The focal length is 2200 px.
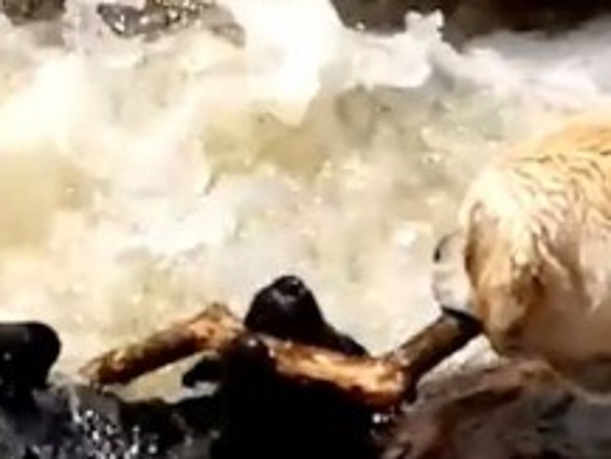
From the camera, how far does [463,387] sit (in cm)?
371

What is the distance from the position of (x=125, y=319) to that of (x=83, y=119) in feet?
2.07

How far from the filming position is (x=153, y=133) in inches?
187

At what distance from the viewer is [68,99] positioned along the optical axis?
4.80 meters

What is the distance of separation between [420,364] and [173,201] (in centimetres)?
116

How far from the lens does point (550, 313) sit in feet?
10.2

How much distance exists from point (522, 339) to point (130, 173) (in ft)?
5.40

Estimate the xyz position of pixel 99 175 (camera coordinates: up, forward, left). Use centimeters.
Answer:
(11, 461, 43)

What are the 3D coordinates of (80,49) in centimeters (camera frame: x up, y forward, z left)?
(41, 498, 51)

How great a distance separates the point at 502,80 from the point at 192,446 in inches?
67.2

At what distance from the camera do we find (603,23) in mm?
5215

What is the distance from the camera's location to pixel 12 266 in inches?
173

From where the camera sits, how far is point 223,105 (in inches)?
190

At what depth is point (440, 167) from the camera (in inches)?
186

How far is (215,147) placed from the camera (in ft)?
15.5

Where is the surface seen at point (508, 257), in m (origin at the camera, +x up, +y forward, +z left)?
(-0.04, 3.04, -0.28)

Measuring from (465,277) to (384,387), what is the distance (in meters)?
0.37
